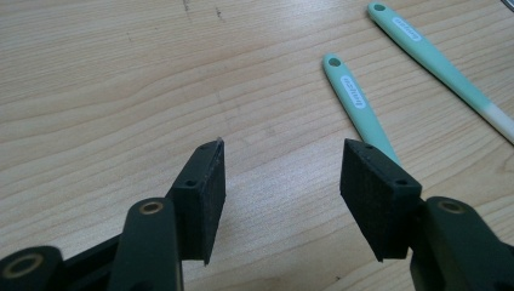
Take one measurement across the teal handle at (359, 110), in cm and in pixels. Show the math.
Actual size ≈ 1.3 cm
Edges: (349, 117), (369, 105)
Apparent size = √((369 - 349)² + (117 - 105)²) = 23 px
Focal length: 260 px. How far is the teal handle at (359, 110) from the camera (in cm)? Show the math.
Distance from the camera = focal length · actual size / apparent size = 260 · 1.3 / 23 = 14.7 cm
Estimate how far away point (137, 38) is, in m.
0.172
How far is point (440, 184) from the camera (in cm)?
14.1
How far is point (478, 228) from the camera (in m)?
0.057
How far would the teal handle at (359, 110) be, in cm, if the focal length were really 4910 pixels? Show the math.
Distance from the camera = focal length · actual size / apparent size = 4910 · 1.3 / 23 = 277.5 cm
